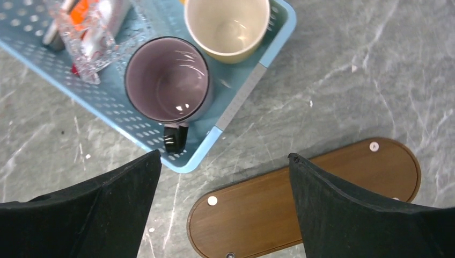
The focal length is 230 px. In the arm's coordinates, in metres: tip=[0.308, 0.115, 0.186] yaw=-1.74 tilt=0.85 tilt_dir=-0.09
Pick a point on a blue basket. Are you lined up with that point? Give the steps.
Blue basket: pixel (24, 16)
Going straight down, the gripper lands at: (239, 138)
Offset right in the picture ≈ -0.263 m
Offset up in the picture ≈ 0.153 m
Picture right, in the arm's axes = (cos(yaw), sin(yaw)) = (cos(-1.74), sin(-1.74)) = (-0.168, -0.986)
Picture up, in the arm's axes = (-sin(yaw), cos(yaw)) = (0.986, -0.168)
Move = offset right × picture right + offset up × picture up = -0.263 × (-0.168, -0.986) + 0.153 × (0.986, -0.168) = (0.195, 0.234) m
Goal = tip + move = (0.308, 0.115) + (0.195, 0.234) = (0.503, 0.349) m
Distance to move = √(0.195² + 0.234²) = 0.305 m
Lined up (within 0.02 m)? 0.305 ≥ 0.02, so no
